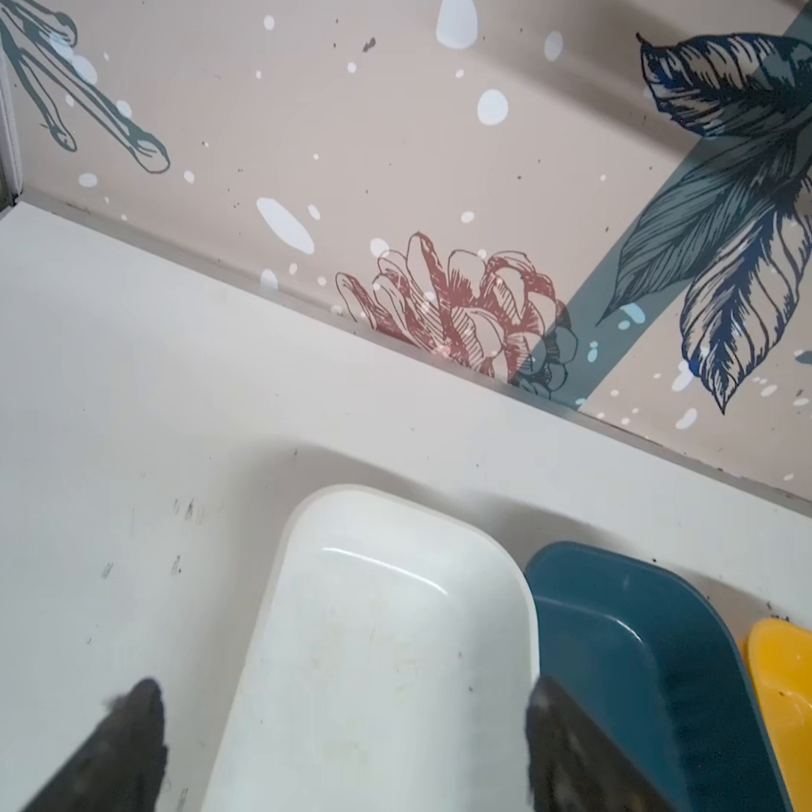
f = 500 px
What vertical offset, in the gripper frame, lies between the white oblong plastic box at x=372, y=751 and the gripper's approach axis? I need it in centimetres. Answer in a sentence. Aligning the fingers with the white oblong plastic box at x=372, y=751, as seen in the wrist camera, takes a vertical move of 21.0 centimeters down.
Euclidean distance, fingertips → the dark teal plastic tub at x=638, y=650? I need it in centimetres. Answer in a sentence. The distance from the fingertips to the dark teal plastic tub at x=638, y=650 is 38.8 centimeters.
What's the forward offset of the white oblong plastic box at x=372, y=751 from the fingertips along the tool axis? I need it in centimetres. Answer in a sentence. Along the gripper's pointing direction, the white oblong plastic box at x=372, y=751 lies ahead of the fingertips by 11.7 centimeters.
How far is the white oblong plastic box at x=372, y=751 laterally from where the fingertips are? I need it in centimetres. Answer in a sentence. To line the gripper up with the white oblong plastic box at x=372, y=751, it needs to move 1.8 centimeters to the right.
